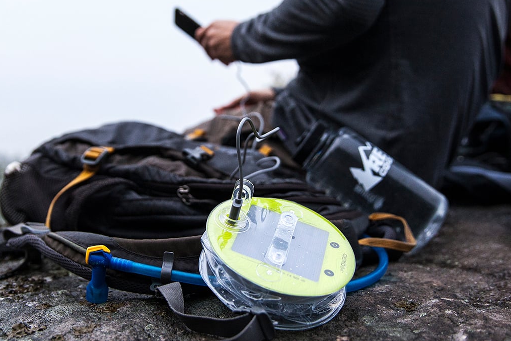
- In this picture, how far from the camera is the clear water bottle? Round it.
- approximately 22 inches
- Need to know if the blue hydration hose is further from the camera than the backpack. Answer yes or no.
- no
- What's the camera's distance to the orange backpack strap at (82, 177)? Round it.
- approximately 20 inches
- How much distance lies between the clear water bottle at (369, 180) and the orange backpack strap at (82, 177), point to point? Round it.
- approximately 12 inches
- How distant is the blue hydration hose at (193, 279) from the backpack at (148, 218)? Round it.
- approximately 4 inches
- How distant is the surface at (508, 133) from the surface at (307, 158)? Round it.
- approximately 15 inches
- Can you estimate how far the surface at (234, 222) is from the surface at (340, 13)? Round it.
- approximately 10 inches
